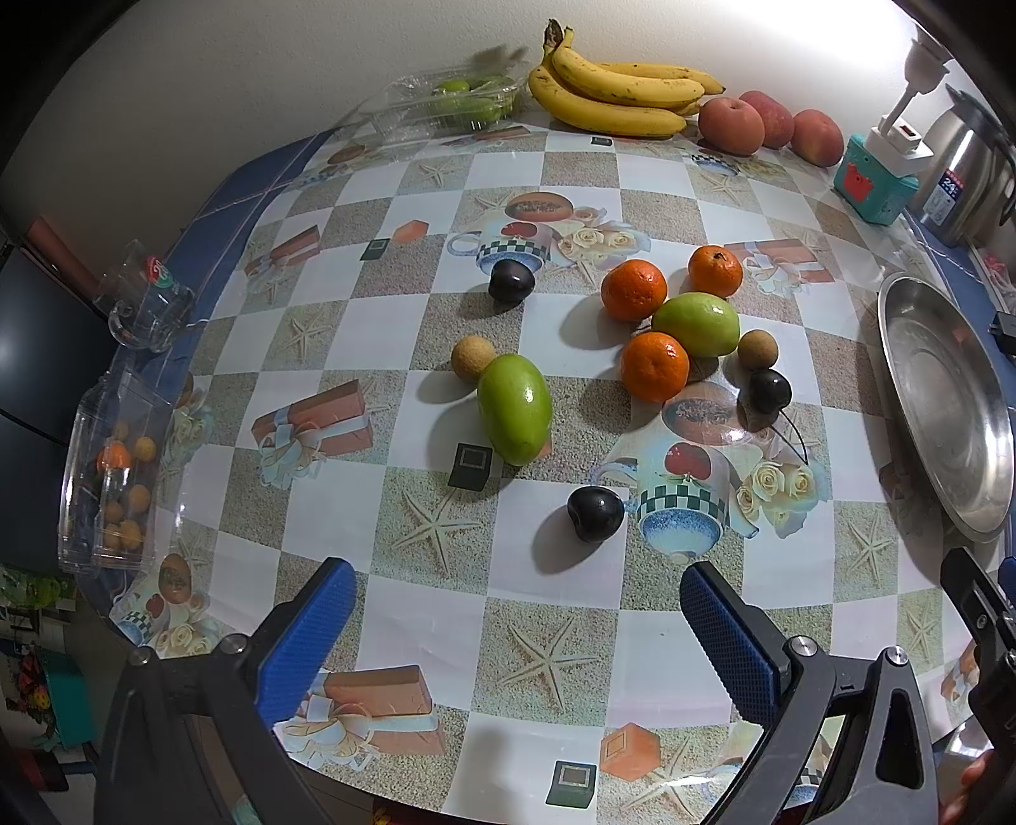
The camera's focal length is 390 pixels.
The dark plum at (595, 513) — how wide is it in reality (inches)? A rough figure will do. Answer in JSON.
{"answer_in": 1}
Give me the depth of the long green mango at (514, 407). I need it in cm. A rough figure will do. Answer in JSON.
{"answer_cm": 18}
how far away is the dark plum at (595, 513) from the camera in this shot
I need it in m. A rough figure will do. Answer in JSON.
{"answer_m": 0.17}
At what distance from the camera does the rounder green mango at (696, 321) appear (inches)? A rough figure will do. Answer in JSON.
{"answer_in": 7}
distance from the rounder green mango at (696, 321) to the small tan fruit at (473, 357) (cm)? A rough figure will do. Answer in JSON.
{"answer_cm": 12}
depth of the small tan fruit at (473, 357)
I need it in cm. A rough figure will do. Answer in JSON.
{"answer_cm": 20}
